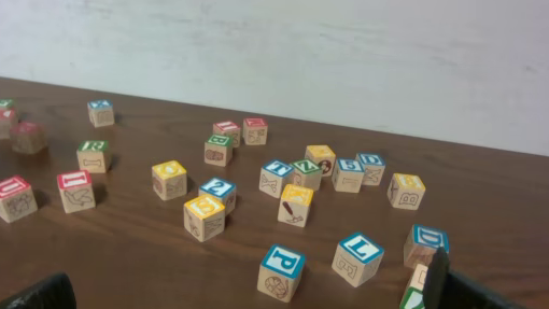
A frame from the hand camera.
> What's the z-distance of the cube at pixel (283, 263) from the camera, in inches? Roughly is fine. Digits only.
11
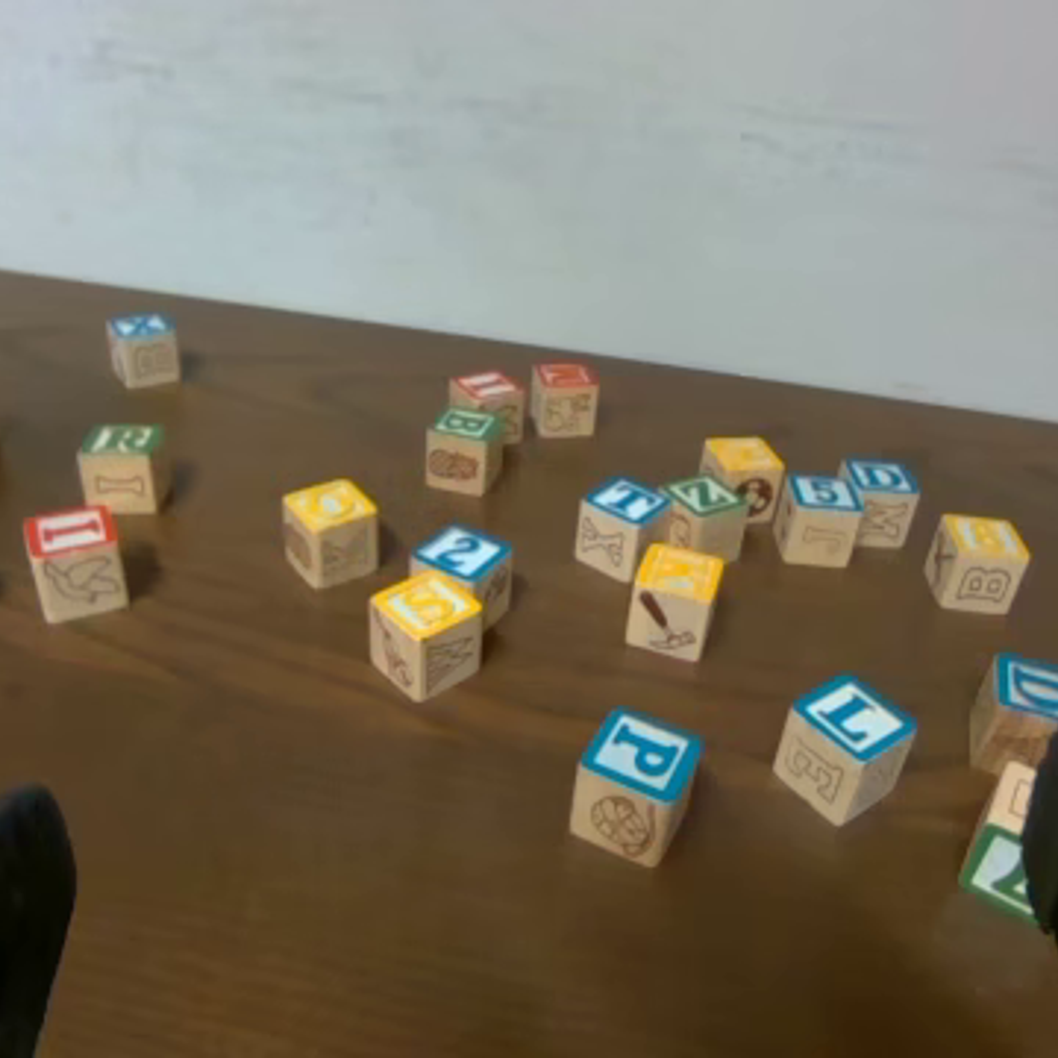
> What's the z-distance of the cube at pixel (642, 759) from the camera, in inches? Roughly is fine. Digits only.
11
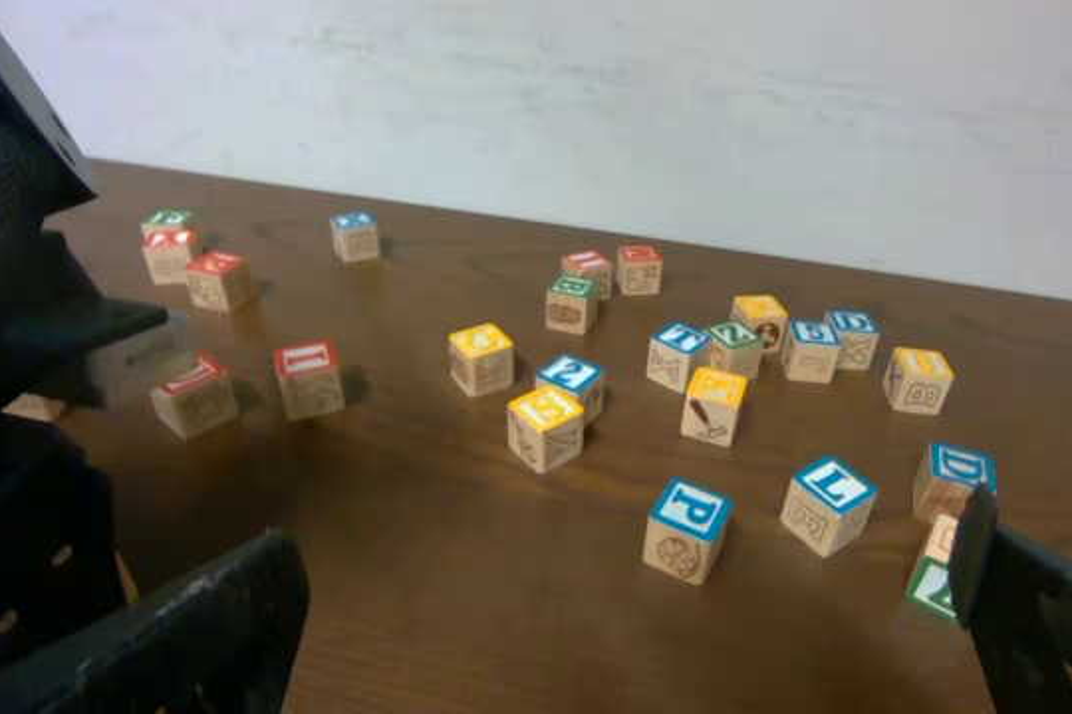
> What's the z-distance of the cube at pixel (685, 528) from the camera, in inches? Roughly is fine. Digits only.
11
